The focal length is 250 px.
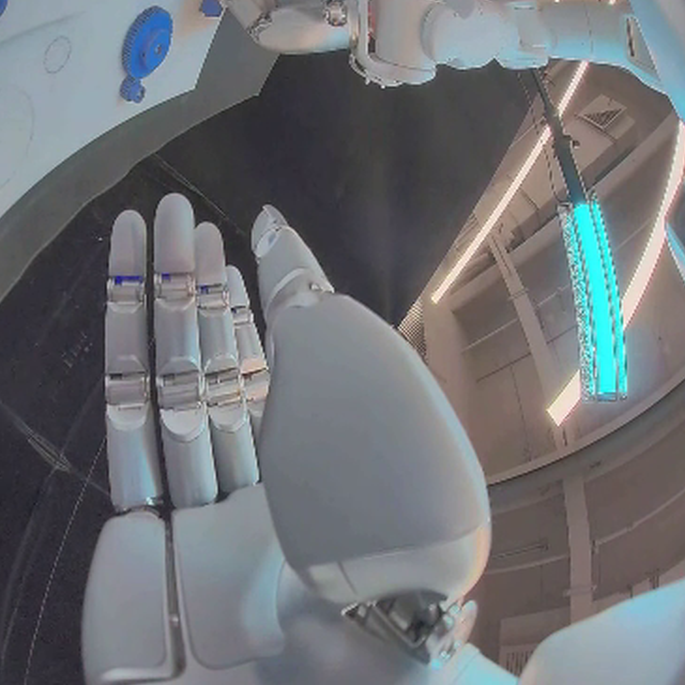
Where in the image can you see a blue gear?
(145, 40)

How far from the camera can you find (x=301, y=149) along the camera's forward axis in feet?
2.927

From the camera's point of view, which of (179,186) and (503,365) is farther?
(503,365)

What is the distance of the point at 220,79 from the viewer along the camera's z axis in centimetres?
32.1

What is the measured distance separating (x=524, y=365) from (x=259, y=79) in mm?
3053

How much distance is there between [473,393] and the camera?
270.4 cm

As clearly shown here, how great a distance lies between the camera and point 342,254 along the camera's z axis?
121.8 centimetres

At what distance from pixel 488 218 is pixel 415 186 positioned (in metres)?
1.615

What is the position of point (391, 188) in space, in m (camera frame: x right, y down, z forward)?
(0.239, -0.563, 1.084)

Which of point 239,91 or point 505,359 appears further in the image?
point 505,359

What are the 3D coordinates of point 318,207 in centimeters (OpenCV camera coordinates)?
(-9.9, -47.8, 105.3)

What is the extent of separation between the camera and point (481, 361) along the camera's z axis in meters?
2.715

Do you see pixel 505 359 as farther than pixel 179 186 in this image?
Yes

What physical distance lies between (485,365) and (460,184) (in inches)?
79.96

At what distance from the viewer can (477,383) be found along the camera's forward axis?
9.063 feet

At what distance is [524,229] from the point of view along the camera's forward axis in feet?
8.688

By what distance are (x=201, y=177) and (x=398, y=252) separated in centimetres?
99.0

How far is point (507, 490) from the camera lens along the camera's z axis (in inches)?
64.62
